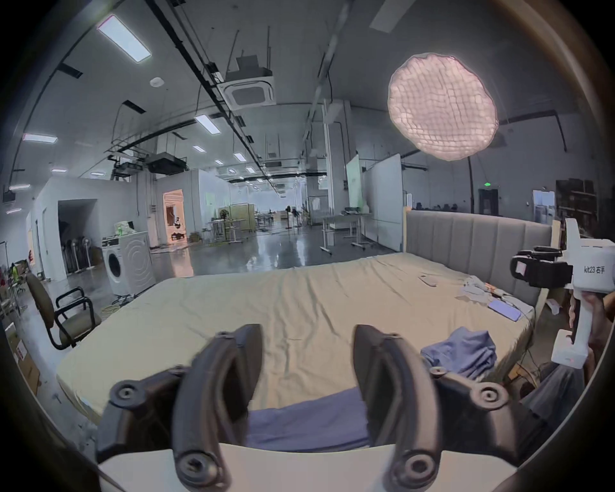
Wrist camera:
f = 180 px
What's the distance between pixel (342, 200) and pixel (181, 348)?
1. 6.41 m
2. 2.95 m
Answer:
1
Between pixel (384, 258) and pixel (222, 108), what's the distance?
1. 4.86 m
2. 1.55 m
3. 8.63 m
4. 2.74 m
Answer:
1
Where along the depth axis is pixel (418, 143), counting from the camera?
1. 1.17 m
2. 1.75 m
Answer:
1
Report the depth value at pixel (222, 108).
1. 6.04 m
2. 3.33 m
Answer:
2
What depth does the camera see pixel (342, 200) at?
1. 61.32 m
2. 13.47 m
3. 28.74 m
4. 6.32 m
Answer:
4
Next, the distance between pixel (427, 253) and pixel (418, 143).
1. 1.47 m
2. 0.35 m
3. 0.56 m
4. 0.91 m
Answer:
4
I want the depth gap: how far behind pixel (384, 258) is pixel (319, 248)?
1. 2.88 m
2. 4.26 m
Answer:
1
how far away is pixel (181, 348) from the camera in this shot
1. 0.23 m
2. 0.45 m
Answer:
2
